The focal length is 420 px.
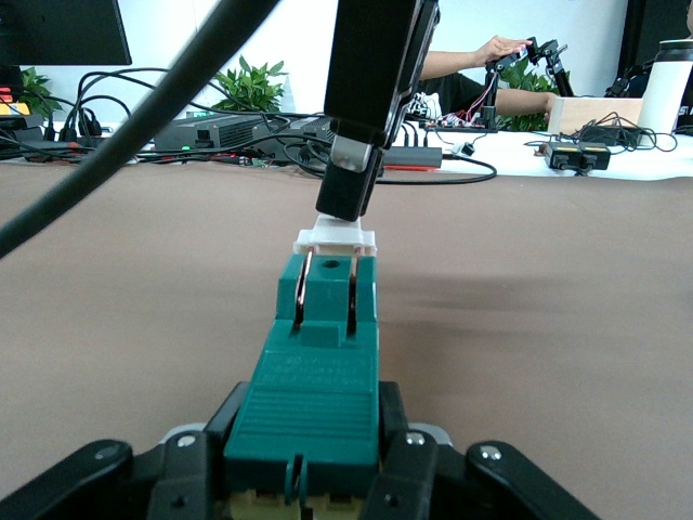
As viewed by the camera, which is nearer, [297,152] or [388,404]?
[388,404]

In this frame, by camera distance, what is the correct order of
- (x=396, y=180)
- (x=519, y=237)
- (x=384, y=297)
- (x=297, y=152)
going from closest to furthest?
(x=384, y=297)
(x=519, y=237)
(x=396, y=180)
(x=297, y=152)

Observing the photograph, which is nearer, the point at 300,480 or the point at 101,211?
the point at 300,480

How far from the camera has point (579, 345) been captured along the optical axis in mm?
214

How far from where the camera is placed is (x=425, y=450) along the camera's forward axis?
0.366 ft

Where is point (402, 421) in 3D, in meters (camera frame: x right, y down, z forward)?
(0.016, 0.048, 0.129)

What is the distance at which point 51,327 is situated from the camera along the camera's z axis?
22.6 cm

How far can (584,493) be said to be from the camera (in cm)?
13.7

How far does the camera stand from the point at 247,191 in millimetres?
497

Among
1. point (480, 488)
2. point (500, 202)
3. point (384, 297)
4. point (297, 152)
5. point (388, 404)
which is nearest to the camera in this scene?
point (480, 488)

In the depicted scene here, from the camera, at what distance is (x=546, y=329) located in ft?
0.749

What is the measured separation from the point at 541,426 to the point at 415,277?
0.138m

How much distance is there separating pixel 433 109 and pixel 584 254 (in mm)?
1439

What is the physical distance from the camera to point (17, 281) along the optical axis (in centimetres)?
27.8

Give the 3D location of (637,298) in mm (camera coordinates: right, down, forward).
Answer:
(181, 21, 262)

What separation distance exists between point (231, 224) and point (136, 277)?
0.117 meters

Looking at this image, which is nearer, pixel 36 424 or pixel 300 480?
pixel 300 480

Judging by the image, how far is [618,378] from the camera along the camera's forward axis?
190 mm

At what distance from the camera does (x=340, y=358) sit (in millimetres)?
152

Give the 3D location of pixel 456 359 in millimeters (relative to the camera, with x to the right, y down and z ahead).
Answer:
(52, 46, 204)

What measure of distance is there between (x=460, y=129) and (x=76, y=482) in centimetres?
120.2

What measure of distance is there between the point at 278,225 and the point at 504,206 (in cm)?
24.0

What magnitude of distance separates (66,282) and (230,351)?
0.149 metres
